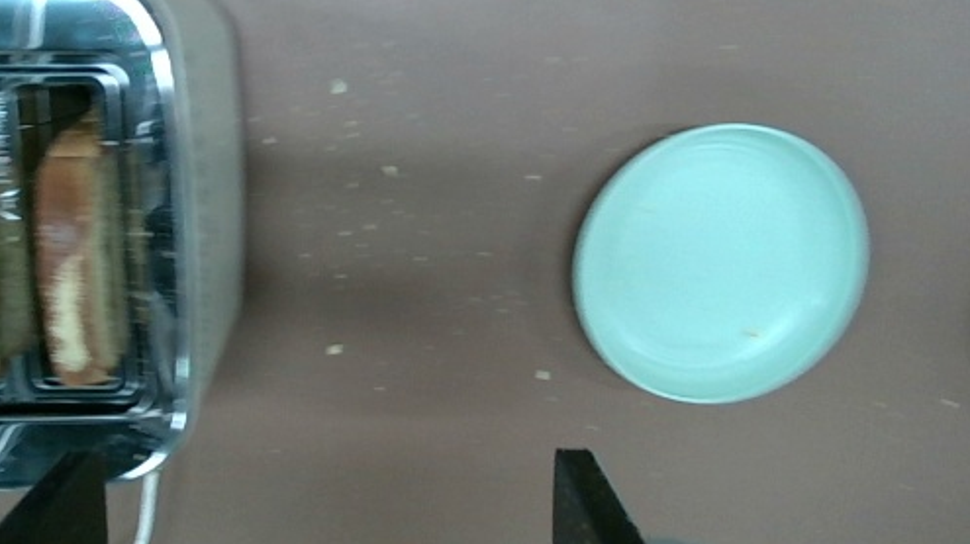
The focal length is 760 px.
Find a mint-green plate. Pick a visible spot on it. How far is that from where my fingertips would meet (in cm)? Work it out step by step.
Where the fingertips would meet: pixel (332, 465), depth ~ 16.4 cm
Mint-green plate: pixel (720, 253), depth ~ 53.1 cm
Ahead = object depth - fingertip depth = 53.1 - 16.4 = 36.7 cm
Right of the fingertips ~ 24.9 cm
Down from the fingertips ~ -1.0 cm
Total distance = sqrt(ahead**2 + right**2 + down**2) = sqrt(36.7**2 + 24.9**2 + (-1.0)**2) = 44.4 cm
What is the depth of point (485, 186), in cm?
52.1
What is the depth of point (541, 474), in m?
0.565
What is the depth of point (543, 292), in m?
0.537
